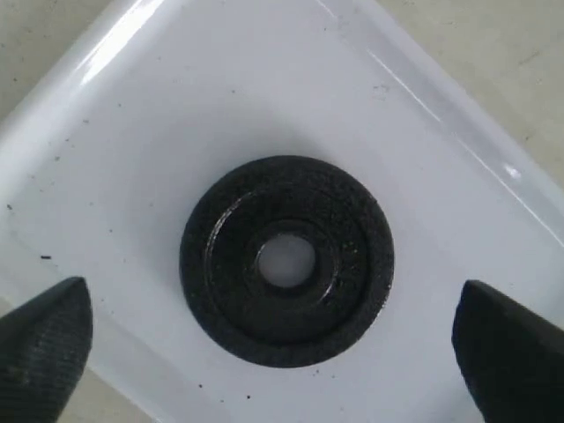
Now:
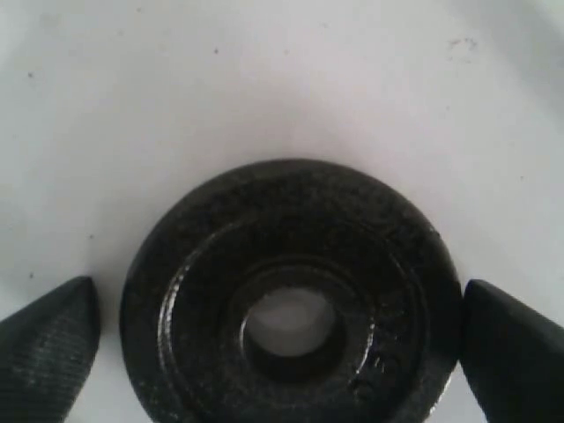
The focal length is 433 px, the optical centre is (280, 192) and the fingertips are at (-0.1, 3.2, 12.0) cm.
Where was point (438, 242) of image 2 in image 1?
[375, 205]
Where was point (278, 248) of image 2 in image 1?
[278, 208]
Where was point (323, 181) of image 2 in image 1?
[305, 166]
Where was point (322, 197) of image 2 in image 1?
[305, 176]
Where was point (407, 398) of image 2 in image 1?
[360, 308]
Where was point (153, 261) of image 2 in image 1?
[203, 216]
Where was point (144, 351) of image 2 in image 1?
[194, 272]
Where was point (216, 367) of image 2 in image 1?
[238, 286]
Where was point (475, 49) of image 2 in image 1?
[387, 92]
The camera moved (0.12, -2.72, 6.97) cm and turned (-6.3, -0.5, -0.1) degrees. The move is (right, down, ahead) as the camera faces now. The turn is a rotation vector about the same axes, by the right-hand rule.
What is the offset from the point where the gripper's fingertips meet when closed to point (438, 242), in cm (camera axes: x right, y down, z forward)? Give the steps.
In image 1: (375, 205)
Lens distortion: small
Without the rotation = (375, 205) rotated by (6.3, 0.5, 0.1) degrees = (379, 157)
Parallax in y = 157 - 242 = -85 px
Pixels from centre = 157 - 192 = -35 px
Depth = (focal length * move down - pixels from centre * move ahead) / parallax = (433 * (-2.72) - (-35) * 6.97) / (-85) = (-1177.76 - (-243.95)) / (-85) = -933.81 / (-85) = 11.0 cm
Right of the camera = (x - centre x) * depth / focal length = (438 - 280) * 11.0 / 433 = 4.0 cm
Down from the camera = (y - centre y) * depth / focal length = (242 - 192) * 11.0 / 433 = 1.3 cm
Offset = (right, down, depth) - fingertips = (4.0, 1.3, 11.0) - (-0.1, 3.2, 12.0) = (4.1, -1.9, -1.0) cm
Is that point where the fingertips would close? no
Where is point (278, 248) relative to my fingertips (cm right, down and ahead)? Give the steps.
In image 1: (278, 208)
Lens distortion: small
Without the rotation = (278, 208) rotated by (6.3, 0.5, 0.1) degrees = (282, 160)
Parallax in y = 160 - 248 = -88 px
Pixels from centre = 160 - 192 = -32 px
Depth = (focal length * move down - pixels from centre * move ahead) / parallax = (433 * (-2.72) - (-32) * 6.97) / (-88) = (-1177.76 - (-223.04)) / (-88) = -954.72 / (-88) = 10.8 cm
Right of the camera = (x - centre x) * depth / focal length = (278 - 280) * 10.8 / 433 = 0.0 cm
Down from the camera = (y - centre y) * depth / focal length = (248 - 192) * 10.8 / 433 = 1.4 cm
Offset = (right, down, depth) - fingertips = (0.0, 1.4, 10.8) - (-0.1, 3.2, 12.0) = (0.1, -1.8, -1.2) cm
Is that point where the fingertips would close? no
